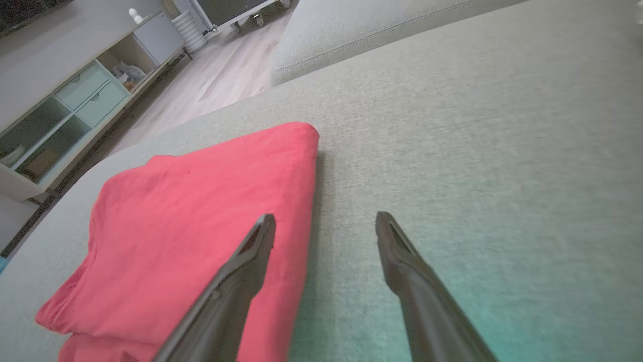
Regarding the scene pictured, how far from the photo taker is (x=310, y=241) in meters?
0.154

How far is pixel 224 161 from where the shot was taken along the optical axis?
0.174 meters

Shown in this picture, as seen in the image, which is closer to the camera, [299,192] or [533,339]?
[533,339]

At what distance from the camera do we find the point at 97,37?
2.065 metres

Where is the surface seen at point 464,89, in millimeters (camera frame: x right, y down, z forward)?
(106, -83, 182)

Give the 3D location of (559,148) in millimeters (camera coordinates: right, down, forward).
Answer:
(128, -28, 129)

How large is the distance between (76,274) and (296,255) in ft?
0.690

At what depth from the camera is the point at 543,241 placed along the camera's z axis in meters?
0.109

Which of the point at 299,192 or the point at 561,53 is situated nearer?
the point at 299,192

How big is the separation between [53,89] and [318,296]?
2.343m

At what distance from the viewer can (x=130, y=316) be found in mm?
142

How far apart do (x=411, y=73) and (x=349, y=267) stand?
18.7cm

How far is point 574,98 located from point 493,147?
0.061 m

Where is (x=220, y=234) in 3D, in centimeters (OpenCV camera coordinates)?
(-5.5, 1.8, 13.5)

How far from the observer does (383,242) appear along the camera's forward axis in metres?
0.093

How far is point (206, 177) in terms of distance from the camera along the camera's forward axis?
0.552ft

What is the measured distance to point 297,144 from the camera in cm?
16.7

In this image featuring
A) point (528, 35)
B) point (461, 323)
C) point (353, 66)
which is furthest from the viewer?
point (353, 66)

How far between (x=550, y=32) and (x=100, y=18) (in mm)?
3263

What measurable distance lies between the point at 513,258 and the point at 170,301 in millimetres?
171

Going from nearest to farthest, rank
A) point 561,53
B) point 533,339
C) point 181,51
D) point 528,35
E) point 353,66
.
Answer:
point 533,339
point 561,53
point 528,35
point 353,66
point 181,51

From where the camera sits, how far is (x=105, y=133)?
6.754ft

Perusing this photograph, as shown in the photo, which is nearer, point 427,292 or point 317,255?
point 427,292
